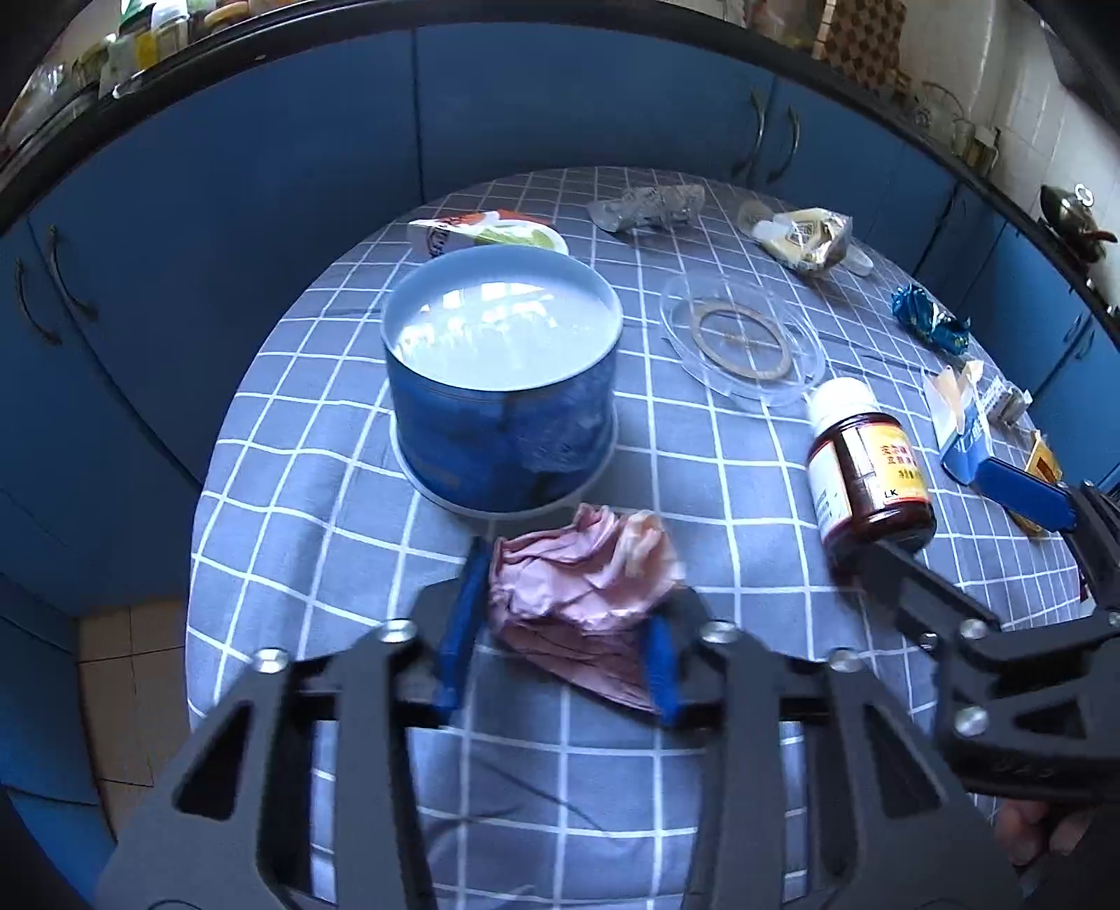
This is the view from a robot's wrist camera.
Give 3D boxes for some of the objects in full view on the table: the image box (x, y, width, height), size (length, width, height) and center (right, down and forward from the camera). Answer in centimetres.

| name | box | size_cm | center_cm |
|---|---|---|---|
| blue round tin | [382, 244, 240, 273] | [7.2, 6.8, 5.0] | [-1.8, -2.5, 13.6] |

